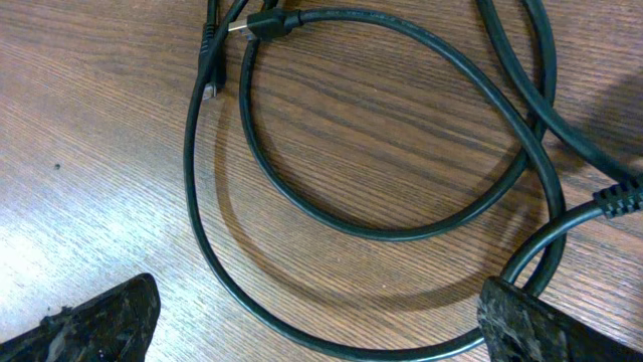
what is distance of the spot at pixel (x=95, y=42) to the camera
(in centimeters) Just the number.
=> 24
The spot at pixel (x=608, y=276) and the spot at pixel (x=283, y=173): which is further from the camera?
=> spot at pixel (x=283, y=173)
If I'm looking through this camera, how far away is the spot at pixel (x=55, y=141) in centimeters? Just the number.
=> 25
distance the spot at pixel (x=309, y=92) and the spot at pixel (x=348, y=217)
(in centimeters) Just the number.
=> 7
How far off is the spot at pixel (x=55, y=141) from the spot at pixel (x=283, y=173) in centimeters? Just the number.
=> 21
